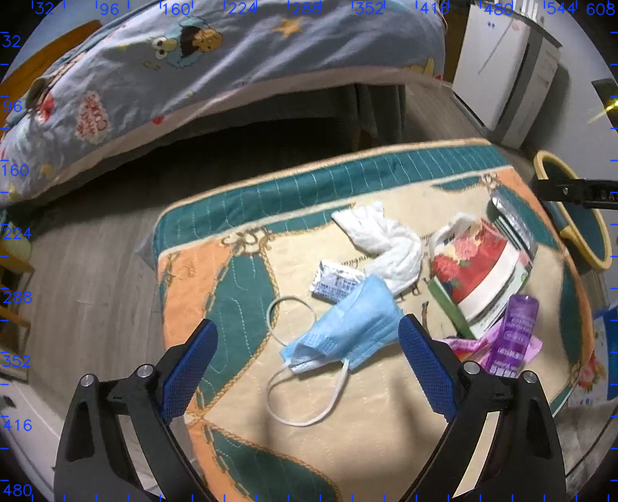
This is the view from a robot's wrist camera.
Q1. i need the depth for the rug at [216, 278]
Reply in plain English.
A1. Along the camera's viewing axis, the rug at [216, 278] is 20.5 cm out.

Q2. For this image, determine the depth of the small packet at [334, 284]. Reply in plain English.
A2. In camera coordinates, the small packet at [334, 284] has a depth of 19.1 cm.

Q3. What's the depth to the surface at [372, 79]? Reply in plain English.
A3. In this image, the depth of the surface at [372, 79] is roughly 30.9 cm.

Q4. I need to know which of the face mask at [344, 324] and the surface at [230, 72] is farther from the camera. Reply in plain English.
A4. From the camera's viewpoint, the farther of the face mask at [344, 324] and the surface at [230, 72] is the surface at [230, 72].

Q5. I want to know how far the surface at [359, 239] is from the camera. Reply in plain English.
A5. The depth of the surface at [359, 239] is 21.1 cm.

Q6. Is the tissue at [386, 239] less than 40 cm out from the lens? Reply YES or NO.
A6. YES.

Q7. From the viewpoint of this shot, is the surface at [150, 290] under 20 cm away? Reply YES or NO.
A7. NO.

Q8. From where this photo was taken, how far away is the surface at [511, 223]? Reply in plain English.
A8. The photo places the surface at [511, 223] at a depth of 19.3 cm.

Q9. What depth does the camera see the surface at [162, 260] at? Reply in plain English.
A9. The surface at [162, 260] has a depth from the camera of 21.5 cm.

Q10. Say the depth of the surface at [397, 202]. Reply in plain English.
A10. From the lens, the surface at [397, 202] is about 23.7 cm away.

